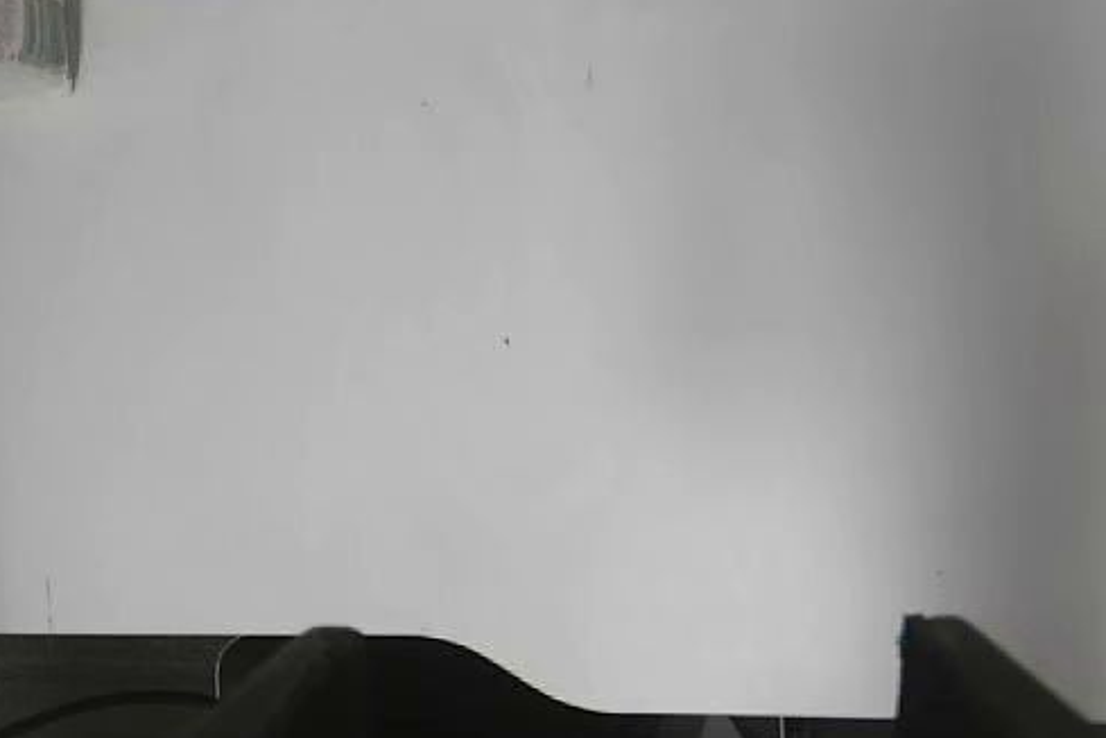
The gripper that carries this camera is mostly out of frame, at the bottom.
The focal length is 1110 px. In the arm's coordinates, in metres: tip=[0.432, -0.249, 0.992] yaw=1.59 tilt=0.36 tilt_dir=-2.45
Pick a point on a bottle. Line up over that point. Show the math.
Bottle: pixel (3, 28)
Where the gripper would land: (784, 458)
Gap right in the image ≈ -0.213 m
Gap up in the image ≈ 0.119 m
Image right, in the arm's axes = (cos(yaw), sin(yaw)) = (cos(1.59), sin(1.59)) = (-0.019, 1.000)
Image up, in the arm's axes = (-sin(yaw), cos(yaw)) = (-1.000, -0.019)
Move = gap right × image right + gap up × image up = -0.213 × (-0.019, 1.000) + 0.119 × (-1.000, -0.019) = (-0.115, -0.215) m
Target = tip + move = (0.432, -0.249) + (-0.115, -0.215) = (0.317, -0.464) m
Length of the move = √((-0.115)² + (-0.215)²) = 0.244 m
Lined up to begin with (within 0.02 m)? 0.244 ≥ 0.02, so no
